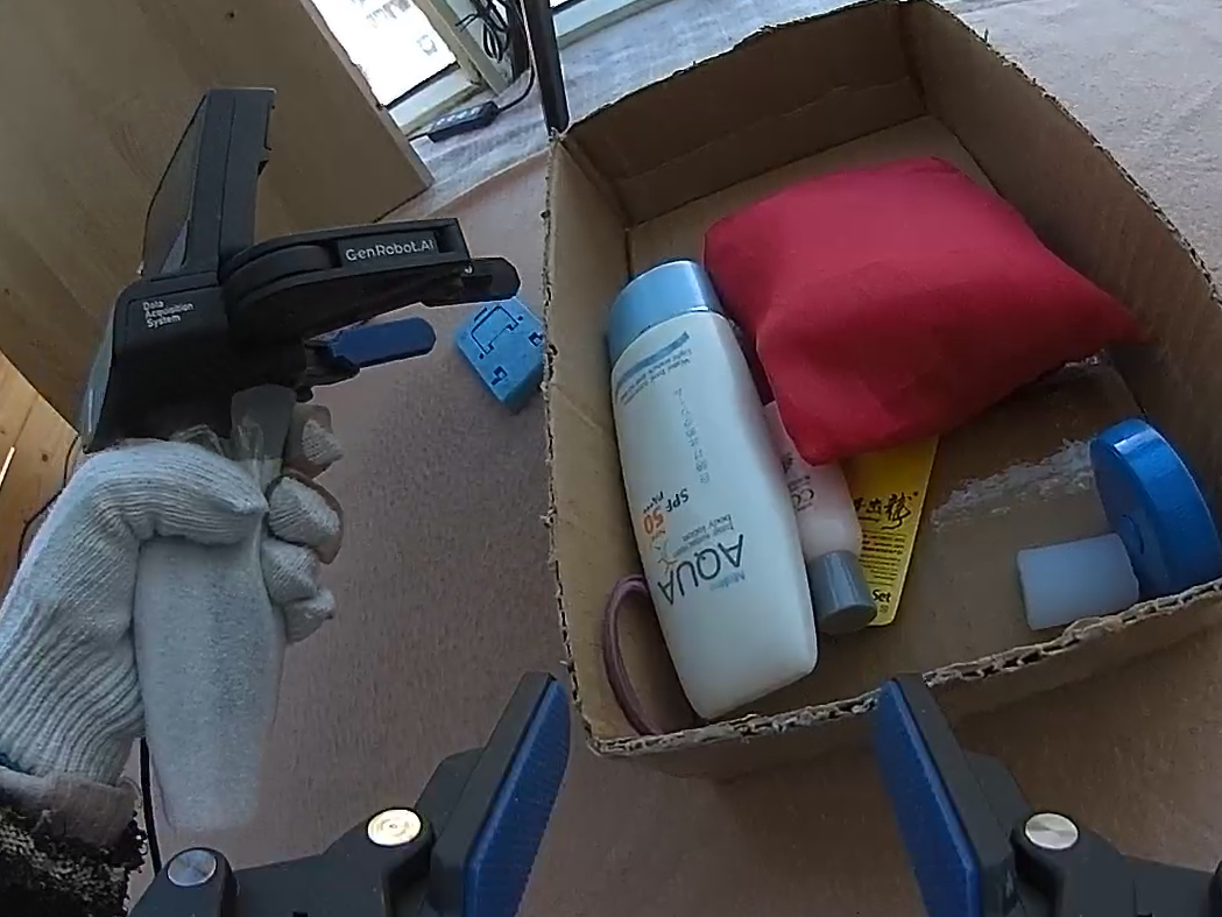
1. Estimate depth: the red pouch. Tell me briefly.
The red pouch sits 0.174 m from the camera.
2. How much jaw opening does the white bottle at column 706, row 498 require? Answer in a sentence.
The real-world width of the white bottle at column 706, row 498 is close to 0.042 m.
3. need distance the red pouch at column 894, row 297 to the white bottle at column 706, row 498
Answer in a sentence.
The direct distance between the red pouch at column 894, row 297 and the white bottle at column 706, row 498 works out to 0.070 m.
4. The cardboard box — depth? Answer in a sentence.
The distance from the camera to the cardboard box is 0.263 m.
